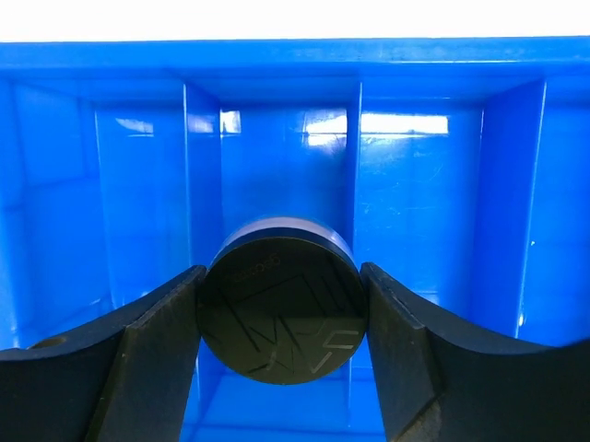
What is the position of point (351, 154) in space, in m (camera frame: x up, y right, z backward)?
(0.038, 0.030, -0.201)

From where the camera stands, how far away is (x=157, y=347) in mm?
93

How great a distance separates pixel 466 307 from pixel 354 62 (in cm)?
17.3

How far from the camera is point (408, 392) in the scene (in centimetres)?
8.4

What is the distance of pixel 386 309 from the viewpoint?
0.104 m

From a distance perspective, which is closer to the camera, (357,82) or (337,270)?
(337,270)

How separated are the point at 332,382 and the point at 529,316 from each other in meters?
0.138

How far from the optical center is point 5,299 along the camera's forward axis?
16.8 cm

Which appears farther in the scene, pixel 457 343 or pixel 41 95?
pixel 41 95

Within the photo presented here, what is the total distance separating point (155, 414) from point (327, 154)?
0.171m

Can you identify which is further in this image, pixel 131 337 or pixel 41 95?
pixel 41 95

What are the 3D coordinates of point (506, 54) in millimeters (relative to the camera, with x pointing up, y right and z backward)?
(67, 83, -142)

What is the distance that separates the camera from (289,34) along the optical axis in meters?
0.218

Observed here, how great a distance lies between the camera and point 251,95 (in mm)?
205

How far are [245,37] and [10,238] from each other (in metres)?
0.166

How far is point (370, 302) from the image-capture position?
0.126 metres

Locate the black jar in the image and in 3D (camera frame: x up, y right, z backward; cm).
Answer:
[281, 314], at (-3.1, -0.5, -12.3)

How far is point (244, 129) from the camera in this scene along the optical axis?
22.5 cm

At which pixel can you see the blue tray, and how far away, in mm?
(139, 184), 238 mm
